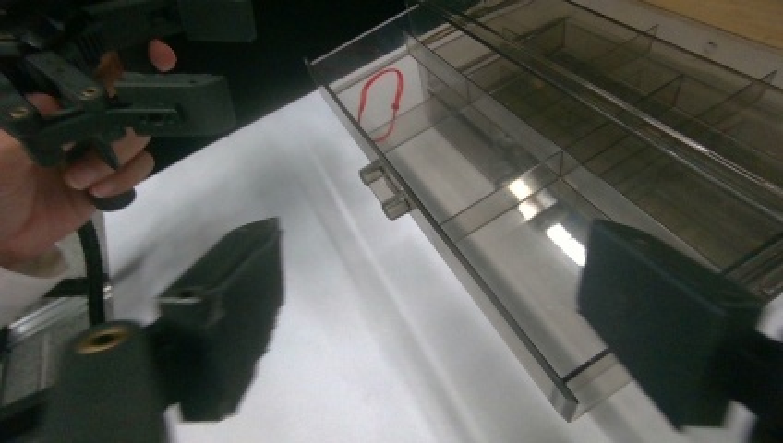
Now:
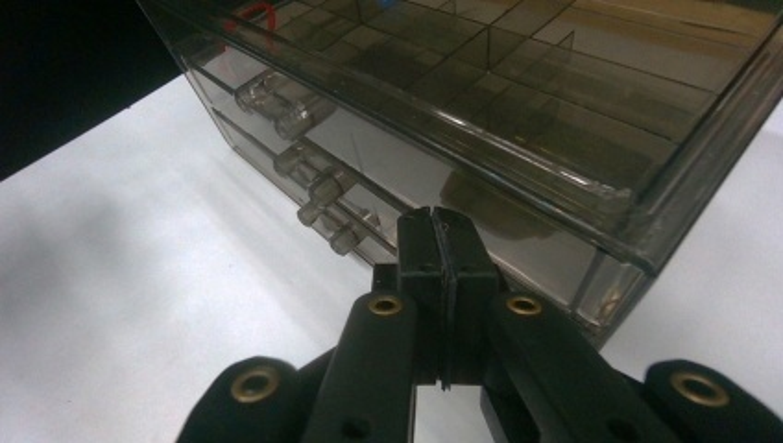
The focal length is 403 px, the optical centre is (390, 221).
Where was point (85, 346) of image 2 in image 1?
[322, 248]
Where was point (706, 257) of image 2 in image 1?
out of view
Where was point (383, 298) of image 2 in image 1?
on the gripper
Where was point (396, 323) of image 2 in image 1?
on the gripper
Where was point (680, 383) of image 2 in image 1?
on the gripper
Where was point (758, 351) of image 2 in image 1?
out of view
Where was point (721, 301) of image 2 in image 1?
out of view
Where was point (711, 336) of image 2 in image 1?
out of view
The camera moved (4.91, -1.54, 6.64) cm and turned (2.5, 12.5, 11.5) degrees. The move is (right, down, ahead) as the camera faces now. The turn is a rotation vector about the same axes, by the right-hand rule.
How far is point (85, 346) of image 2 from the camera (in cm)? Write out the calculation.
Same point in image 1: (322, 248)
Lens distortion: small
Without the rotation = (322, 248) rotated by (-2.5, -12.5, -11.5) degrees = (236, 291)
Shift in x = 236 - 85 = 151 px
Pixels from centre = 236 - 390 = -154 px
Depth = (focal length * move right - pixels from centre * move ahead) / shift = (403 * 4.91 - (-154) * 6.64) / 151 = (1978.73 - (-1022.56)) / 151 = 3001.29 / 151 = 19.9 cm
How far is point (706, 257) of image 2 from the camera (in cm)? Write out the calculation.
Same point in image 1: out of view, so can't triangulate
Estimated depth ≈ 16.6 cm
